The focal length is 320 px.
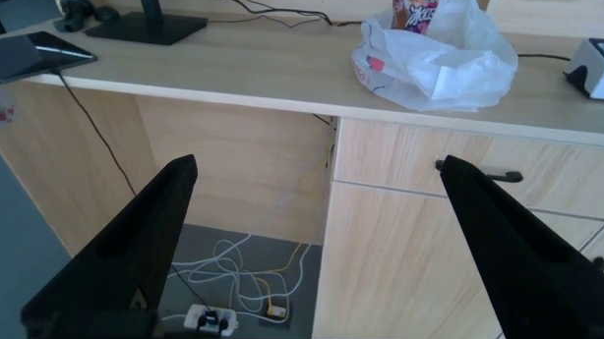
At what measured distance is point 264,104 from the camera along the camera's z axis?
46.1 centimetres

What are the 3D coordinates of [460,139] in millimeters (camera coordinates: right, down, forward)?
(217, -41, 445)

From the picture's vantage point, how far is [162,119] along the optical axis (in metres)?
1.025

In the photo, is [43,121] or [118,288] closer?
[118,288]

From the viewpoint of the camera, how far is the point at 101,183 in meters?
0.934

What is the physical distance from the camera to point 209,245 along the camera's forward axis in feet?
4.170

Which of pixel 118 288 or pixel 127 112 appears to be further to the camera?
pixel 127 112

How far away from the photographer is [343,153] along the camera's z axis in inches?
19.46

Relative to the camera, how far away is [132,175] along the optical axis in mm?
1051

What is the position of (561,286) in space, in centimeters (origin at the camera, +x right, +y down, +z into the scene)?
(5.9, 2.7, 7.4)

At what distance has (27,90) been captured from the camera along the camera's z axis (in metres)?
0.685

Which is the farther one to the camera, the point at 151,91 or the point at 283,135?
the point at 283,135

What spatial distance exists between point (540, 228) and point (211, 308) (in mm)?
1134

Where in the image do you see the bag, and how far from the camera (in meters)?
(436, 59), 0.381 meters

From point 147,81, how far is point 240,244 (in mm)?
894

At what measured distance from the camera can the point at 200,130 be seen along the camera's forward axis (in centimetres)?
102.7

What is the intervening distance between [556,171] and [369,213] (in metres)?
0.268

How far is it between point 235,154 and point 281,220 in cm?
32.6
